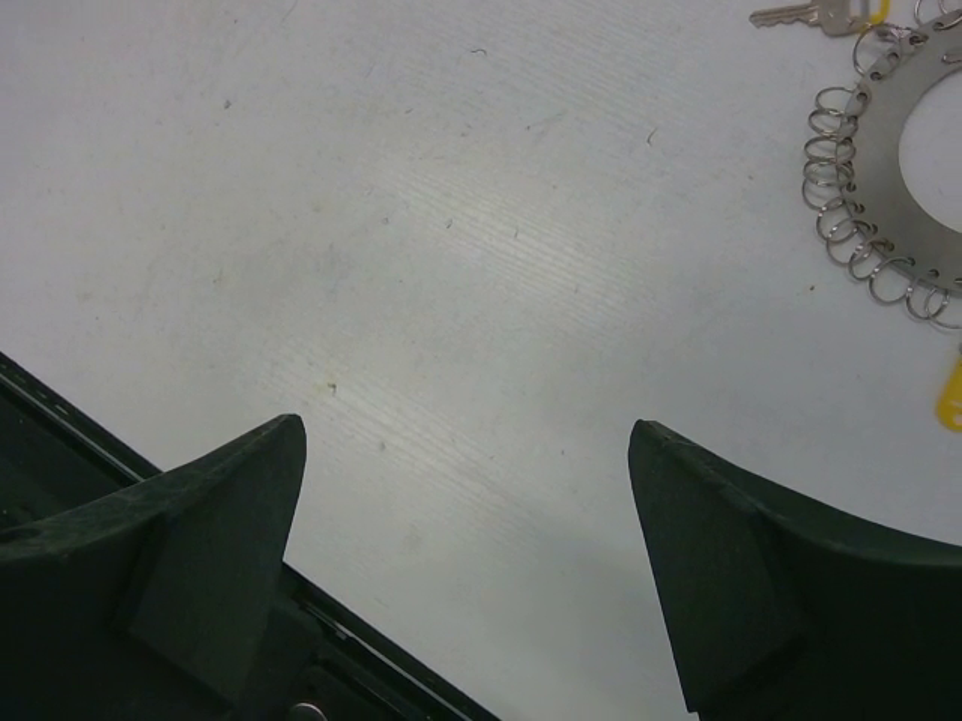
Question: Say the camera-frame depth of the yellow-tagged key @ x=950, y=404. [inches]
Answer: 10.9 inches

